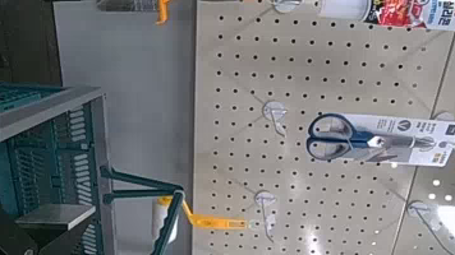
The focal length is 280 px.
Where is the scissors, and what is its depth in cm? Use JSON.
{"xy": [336, 142], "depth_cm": 38.2}
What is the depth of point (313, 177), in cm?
50.2
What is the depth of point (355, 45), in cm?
43.4
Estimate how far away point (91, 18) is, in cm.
47.7
